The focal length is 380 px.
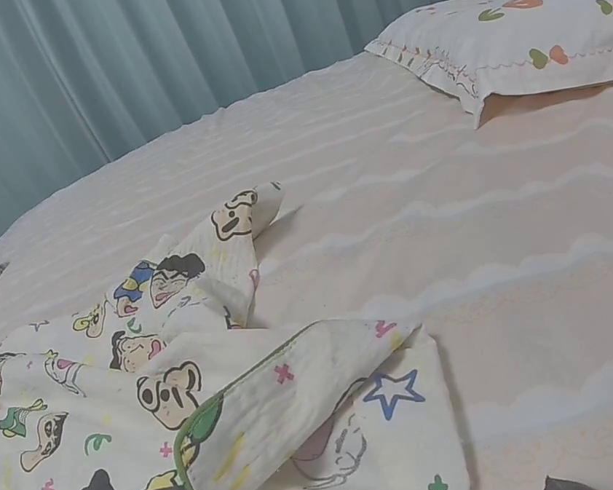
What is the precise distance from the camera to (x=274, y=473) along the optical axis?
5.16 inches

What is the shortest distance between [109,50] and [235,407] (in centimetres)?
173.6

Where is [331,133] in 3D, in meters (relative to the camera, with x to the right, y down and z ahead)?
(0.031, -0.144, 0.485)

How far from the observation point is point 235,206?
0.900 ft

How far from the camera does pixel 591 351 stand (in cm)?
12.0

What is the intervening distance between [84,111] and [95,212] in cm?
114.5

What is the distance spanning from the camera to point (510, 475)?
98 millimetres

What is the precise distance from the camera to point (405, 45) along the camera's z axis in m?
0.718

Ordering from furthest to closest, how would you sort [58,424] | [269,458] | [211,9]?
[211,9], [58,424], [269,458]

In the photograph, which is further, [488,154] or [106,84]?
[106,84]

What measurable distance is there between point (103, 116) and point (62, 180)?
1.362 feet

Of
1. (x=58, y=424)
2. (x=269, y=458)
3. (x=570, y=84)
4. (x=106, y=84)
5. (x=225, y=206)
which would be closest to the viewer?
(x=269, y=458)

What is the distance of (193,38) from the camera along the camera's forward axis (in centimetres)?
139.5

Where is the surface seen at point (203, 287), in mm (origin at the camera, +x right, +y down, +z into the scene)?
(-61, 24, 221)

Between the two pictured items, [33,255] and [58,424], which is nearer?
[58,424]

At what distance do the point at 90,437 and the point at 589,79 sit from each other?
1.729 feet

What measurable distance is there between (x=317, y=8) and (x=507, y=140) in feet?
4.353

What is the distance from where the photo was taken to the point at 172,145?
3.166 feet

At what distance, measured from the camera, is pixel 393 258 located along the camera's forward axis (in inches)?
8.68

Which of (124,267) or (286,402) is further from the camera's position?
(124,267)

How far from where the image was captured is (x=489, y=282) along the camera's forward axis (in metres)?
0.175

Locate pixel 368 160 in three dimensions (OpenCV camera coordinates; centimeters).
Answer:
(5.8, -8.0, 35.3)

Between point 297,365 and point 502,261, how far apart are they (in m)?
0.123
